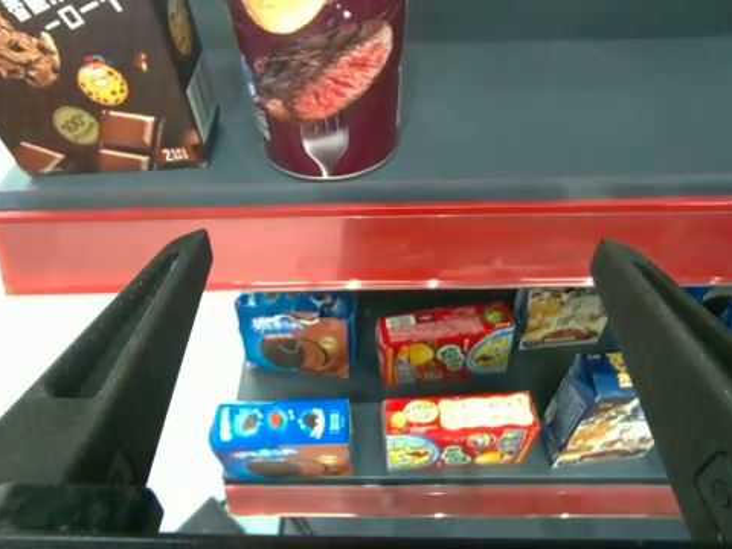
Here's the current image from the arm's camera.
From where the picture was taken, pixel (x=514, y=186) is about 21.5 cm away.
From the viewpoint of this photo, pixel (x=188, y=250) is 11.3 cm away.
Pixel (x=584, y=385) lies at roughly 44.3 cm from the camera.
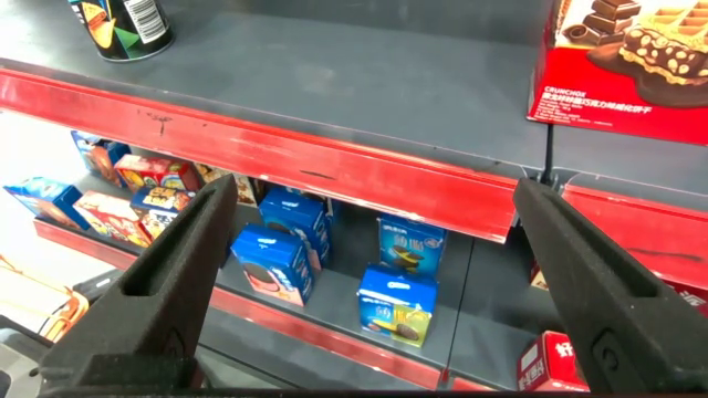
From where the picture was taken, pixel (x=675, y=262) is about 18.7 cm away.
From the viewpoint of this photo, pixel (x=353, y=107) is 25.3 cm away.
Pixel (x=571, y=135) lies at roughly 21.2 cm from the camera.
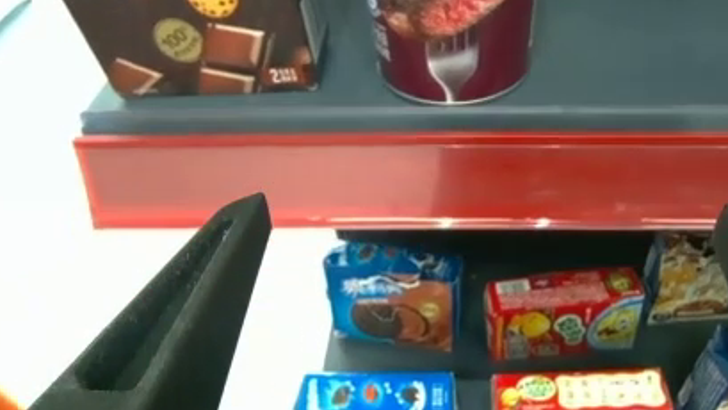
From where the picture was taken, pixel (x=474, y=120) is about 23.2 cm away.
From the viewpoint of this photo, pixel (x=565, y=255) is 59.7 cm away.
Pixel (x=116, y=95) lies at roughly 27.2 cm from the camera.
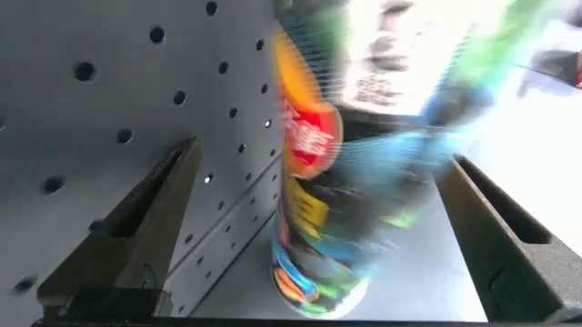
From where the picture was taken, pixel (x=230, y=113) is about 13.9 cm away.
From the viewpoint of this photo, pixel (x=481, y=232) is 9.1 cm away.
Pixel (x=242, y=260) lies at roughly 20.6 cm from the camera.
